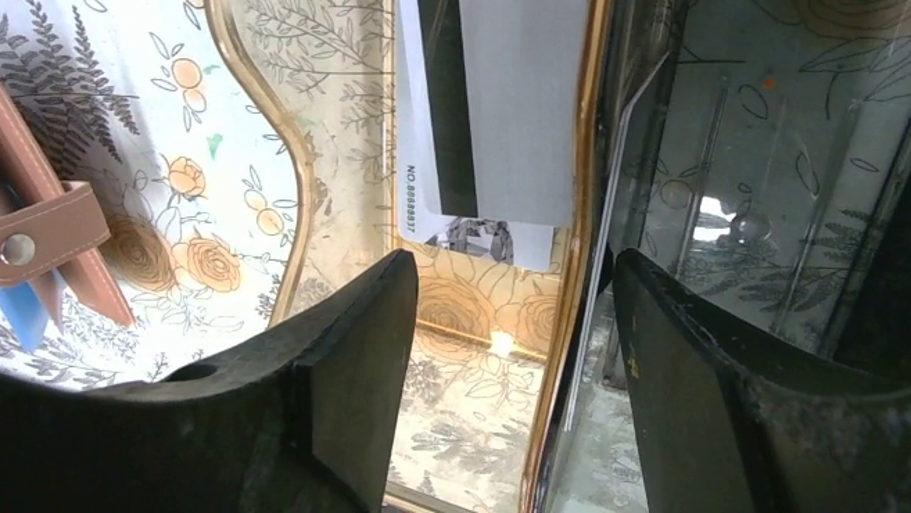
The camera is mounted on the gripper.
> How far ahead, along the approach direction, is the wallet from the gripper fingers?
About 0.038 m.
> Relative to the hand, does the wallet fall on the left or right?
Left.
